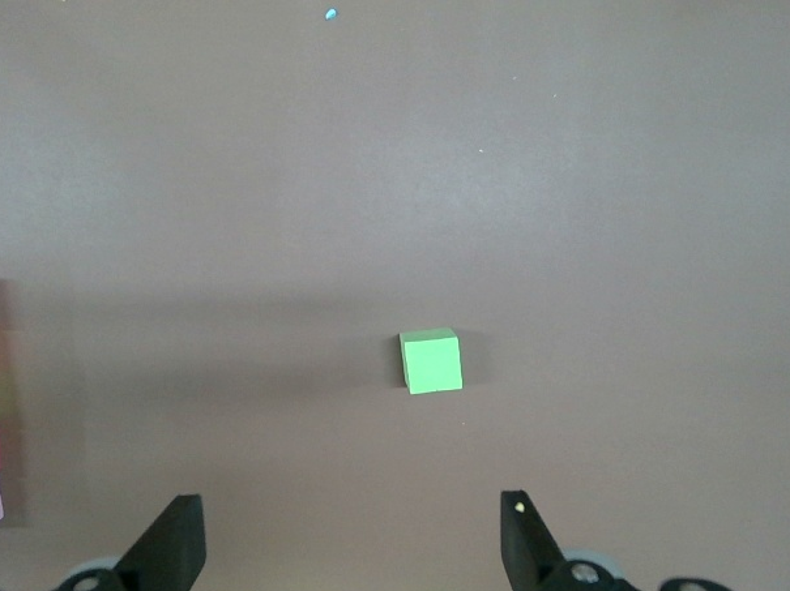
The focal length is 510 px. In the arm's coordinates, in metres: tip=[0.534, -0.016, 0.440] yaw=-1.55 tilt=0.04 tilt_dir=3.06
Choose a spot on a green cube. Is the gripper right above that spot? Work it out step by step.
Green cube: pixel (428, 351)
Where the gripper would land: (375, 307)
Offset right in the picture ~ 0.058 m
Offset up in the picture ~ -0.042 m
Picture right, in the arm's axes = (cos(yaw), sin(yaw)) = (cos(-1.55), sin(-1.55)) = (0.021, -1.000)
Picture up, in the arm's axes = (-sin(yaw), cos(yaw)) = (1.000, 0.021)
Move = offset right * picture right + offset up * picture up = 0.058 * (0.021, -1.000) + (-0.042) * (1.000, 0.021) = (-0.041, -0.059) m
Goal = tip + move = (0.534, -0.016) + (-0.041, -0.059) = (0.493, -0.075) m
Distance to move = sqrt((-0.041)**2 + (-0.059)**2) = 0.072 m
Lined up (within 0.02 m)? 0.072 >= 0.02, so no
